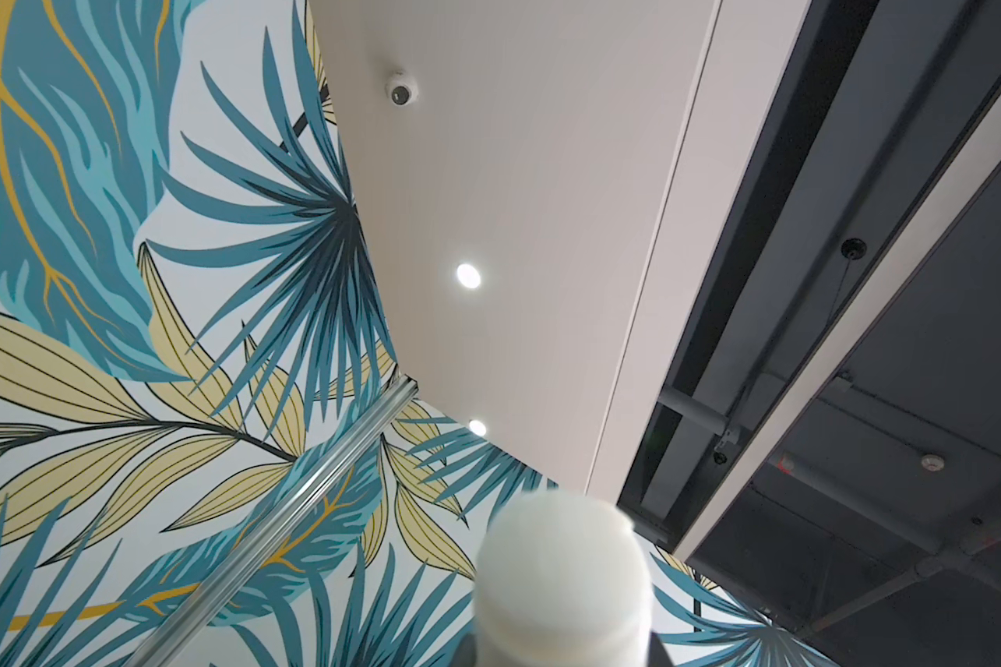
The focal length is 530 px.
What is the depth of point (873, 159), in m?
2.03
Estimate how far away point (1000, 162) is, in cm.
125.7
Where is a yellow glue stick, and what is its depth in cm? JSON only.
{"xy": [586, 576], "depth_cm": 6.4}
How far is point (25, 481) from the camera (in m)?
0.48
